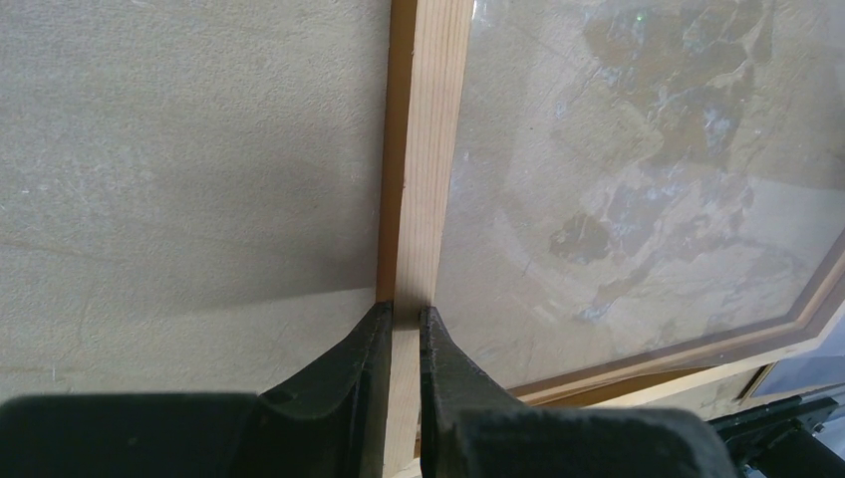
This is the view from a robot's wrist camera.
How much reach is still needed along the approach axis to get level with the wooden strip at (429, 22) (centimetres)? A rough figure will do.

Moving straight along its axis, the tool tip reaches the level of the wooden strip at (429, 22) after 4 cm.

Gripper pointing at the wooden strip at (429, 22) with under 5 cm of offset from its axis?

no

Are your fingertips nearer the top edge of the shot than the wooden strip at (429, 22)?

No.

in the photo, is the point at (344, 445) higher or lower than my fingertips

In the photo, the point at (344, 445) appears lower than the fingertips.

